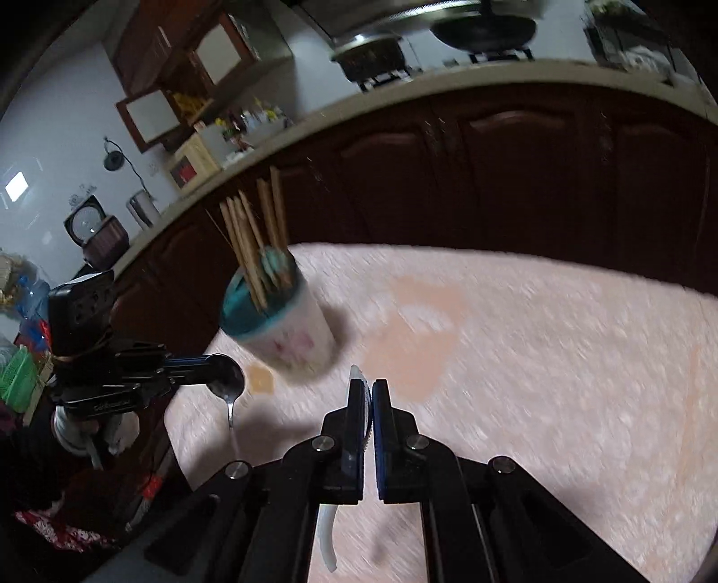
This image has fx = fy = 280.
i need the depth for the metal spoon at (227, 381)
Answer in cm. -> 22.1 cm
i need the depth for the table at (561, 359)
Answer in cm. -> 22.2 cm
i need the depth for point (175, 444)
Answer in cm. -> 36.5 cm
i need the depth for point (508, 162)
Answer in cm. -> 53.5 cm
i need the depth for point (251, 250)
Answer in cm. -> 33.6 cm
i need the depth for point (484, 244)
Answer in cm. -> 76.0 cm
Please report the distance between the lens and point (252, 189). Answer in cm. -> 96.0 cm
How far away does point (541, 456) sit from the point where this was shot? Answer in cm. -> 18.5 cm
